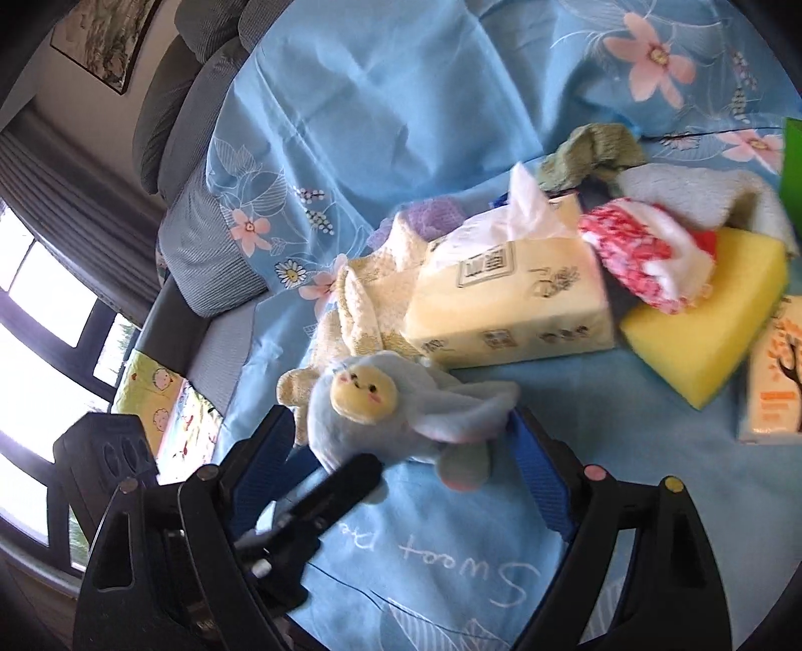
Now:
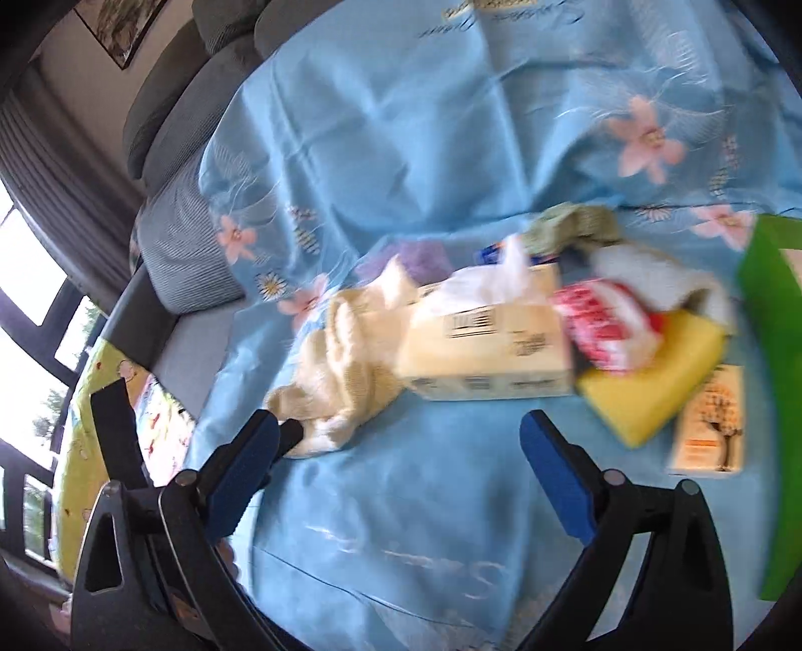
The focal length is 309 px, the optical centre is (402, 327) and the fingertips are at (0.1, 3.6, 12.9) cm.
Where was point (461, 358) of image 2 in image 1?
[475, 309]
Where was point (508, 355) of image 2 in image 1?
[529, 298]
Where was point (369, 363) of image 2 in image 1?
[382, 334]
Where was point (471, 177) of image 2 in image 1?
[474, 126]
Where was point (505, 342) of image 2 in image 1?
[524, 283]
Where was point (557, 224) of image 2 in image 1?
[569, 148]
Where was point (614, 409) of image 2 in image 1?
[669, 358]
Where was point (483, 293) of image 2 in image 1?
[495, 234]
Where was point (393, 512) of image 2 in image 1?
[412, 501]
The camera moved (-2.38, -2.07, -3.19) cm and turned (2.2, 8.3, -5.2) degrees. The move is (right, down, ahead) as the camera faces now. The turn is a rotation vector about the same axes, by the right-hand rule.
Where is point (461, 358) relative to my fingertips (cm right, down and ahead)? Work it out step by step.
Match in image 1: (475, 309)
Lens distortion: small
With the camera's turn undone = (475, 309) rotated by (-2.2, -8.3, 5.2) degrees = (430, 326)
Parallax in y = 326 - 358 = -32 px
Pixels from centre = 326 - 327 = -1 px
Depth = (focal length * move down - pixels from centre * move ahead) / parallax = (309 * (-2.07) - (-1) * (-3.19)) / (-32) = (-639.63 - 3.19) / (-32) = -642.82 / (-32) = 20.1 cm
Right of the camera = (x - centre x) * depth / focal length = (461 - 402) * 20.1 / 309 = 3.8 cm
Down from the camera = (y - centre y) * depth / focal length = (358 - 327) * 20.1 / 309 = 2.0 cm
Offset = (right, down, depth) - fingertips = (3.8, 2.0, 20.1) - (0.1, 3.6, 12.9) = (3.7, -1.6, 7.2) cm
Between the fingers? no
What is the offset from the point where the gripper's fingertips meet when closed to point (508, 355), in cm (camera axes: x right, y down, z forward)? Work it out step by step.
Match in image 1: (529, 298)
Lens distortion: small
With the camera's turn undone = (529, 298) rotated by (-2.2, -8.3, 5.2) degrees = (481, 320)
Parallax in y = 320 - 355 = -35 px
Pixels from centre = 320 - 327 = -7 px
Depth = (focal length * move down - pixels from centre * move ahead) / parallax = (309 * (-2.07) - (-7) * (-3.19)) / (-35) = (-639.63 - 22.33) / (-35) = -661.96 / (-35) = 18.9 cm
Right of the camera: about 6.8 cm
Down from the camera: about 1.8 cm
Offset = (right, down, depth) - fingertips = (6.8, 1.8, 18.9) - (0.1, 3.6, 12.9) = (6.7, -1.8, 6.0) cm
Between the fingers? no
